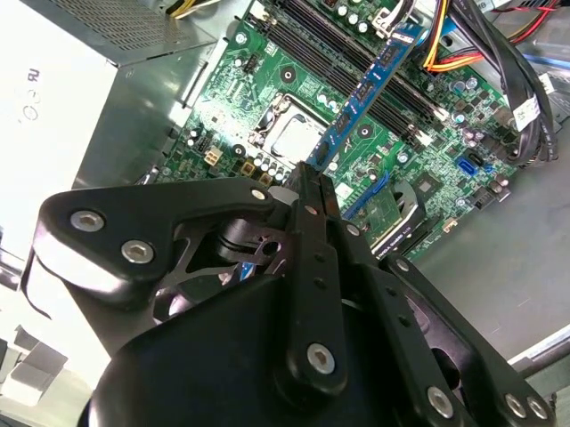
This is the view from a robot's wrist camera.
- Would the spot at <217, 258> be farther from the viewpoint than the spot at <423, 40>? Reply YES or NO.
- NO
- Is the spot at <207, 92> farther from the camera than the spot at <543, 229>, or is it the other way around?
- the spot at <207, 92>
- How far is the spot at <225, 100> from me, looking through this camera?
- approximately 284 mm
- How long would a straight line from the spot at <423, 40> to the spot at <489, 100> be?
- approximately 87 mm
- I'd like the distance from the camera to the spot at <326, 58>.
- approximately 255 mm
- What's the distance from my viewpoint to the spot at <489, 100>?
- approximately 263 mm
